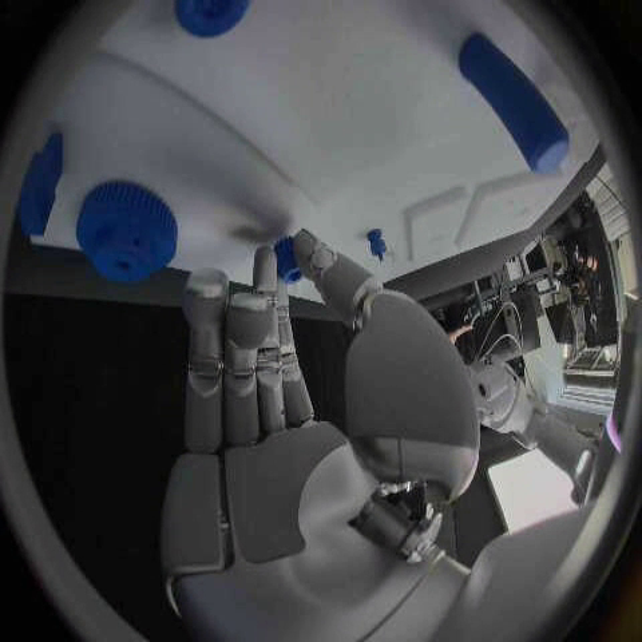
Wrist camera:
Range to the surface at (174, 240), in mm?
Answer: ~78 mm
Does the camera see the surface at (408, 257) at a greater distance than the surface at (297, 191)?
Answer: Yes
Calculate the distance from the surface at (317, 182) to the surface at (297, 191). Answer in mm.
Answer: ~14 mm
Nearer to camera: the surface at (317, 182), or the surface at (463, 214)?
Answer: The surface at (317, 182)
